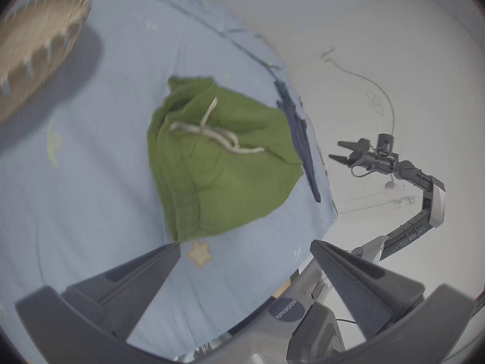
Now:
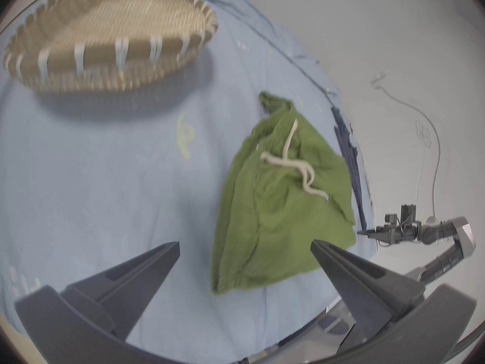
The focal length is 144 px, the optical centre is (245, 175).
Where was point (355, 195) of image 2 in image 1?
[305, 169]
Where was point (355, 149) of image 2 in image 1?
[303, 121]
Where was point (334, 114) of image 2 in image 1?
[277, 88]
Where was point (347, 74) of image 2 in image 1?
[296, 49]
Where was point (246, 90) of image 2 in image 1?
[138, 71]
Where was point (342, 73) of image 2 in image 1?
[291, 48]
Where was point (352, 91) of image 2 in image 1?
[301, 65]
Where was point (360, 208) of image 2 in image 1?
[311, 181]
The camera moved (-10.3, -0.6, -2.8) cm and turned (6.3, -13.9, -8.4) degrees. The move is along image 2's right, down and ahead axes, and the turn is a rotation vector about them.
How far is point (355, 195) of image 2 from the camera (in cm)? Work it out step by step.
Same point in image 1: (305, 169)
Lens distortion: too large to triangulate
Depth by eye ≈ 54.4 cm
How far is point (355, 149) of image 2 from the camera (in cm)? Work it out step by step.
Same point in image 1: (303, 121)
Lens distortion: too large to triangulate
Depth by eye ≈ 77.9 cm
